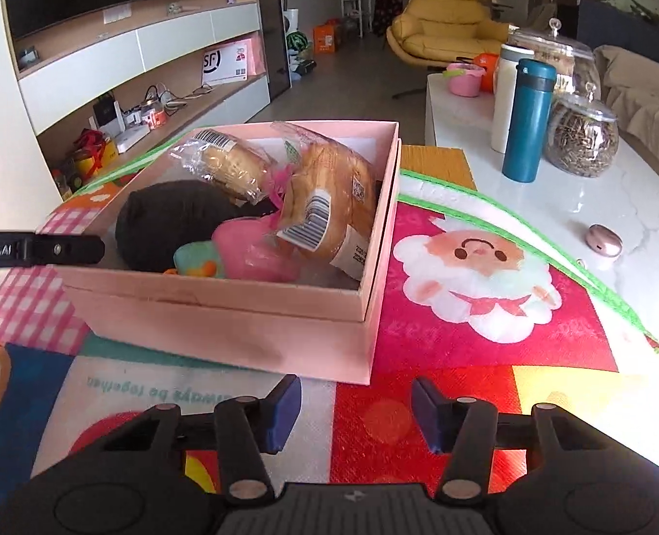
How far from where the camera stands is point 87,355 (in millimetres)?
212

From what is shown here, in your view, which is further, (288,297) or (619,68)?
(619,68)

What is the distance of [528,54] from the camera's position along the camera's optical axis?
0.496 metres

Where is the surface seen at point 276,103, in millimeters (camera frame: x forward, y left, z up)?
(2302, 372, 1129)

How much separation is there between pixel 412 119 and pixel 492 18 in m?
2.555

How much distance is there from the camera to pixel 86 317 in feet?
0.665

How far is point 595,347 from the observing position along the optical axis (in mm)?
187

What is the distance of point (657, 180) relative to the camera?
57.5 cm

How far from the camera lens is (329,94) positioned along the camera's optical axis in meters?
2.334

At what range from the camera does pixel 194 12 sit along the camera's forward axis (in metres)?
1.337

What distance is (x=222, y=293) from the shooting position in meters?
0.148

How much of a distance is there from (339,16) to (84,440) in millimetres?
5935

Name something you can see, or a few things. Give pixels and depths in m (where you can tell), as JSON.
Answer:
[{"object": "small pink case", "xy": [604, 241], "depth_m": 0.397}, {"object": "teal bottle", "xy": [530, 119], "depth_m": 0.484}, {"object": "black plush", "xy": [165, 227], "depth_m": 0.210}, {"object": "white bottle", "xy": [506, 100]}, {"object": "colourful play mat", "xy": [447, 358], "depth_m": 0.185}, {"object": "pink box", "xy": [233, 329], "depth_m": 0.167}]

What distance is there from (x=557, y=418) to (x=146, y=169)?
305 mm

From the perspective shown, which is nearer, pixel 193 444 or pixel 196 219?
pixel 193 444

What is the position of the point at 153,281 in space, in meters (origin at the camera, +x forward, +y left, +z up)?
(0.160, 0.085, -0.005)

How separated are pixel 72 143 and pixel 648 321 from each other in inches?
69.19

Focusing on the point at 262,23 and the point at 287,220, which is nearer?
the point at 287,220
